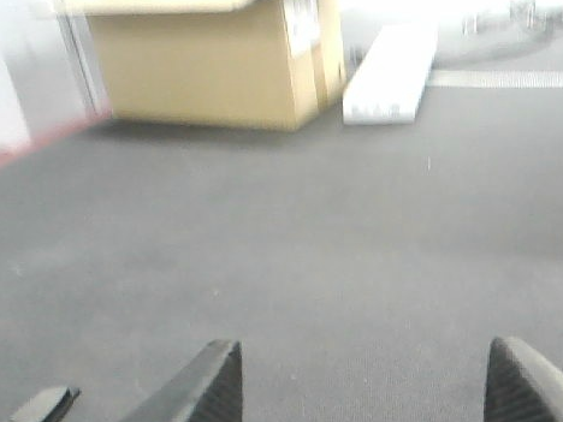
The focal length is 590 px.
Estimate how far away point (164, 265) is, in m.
0.735
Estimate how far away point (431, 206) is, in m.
0.815
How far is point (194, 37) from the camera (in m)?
1.125
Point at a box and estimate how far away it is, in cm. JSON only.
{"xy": [190, 57], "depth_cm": 115.1}
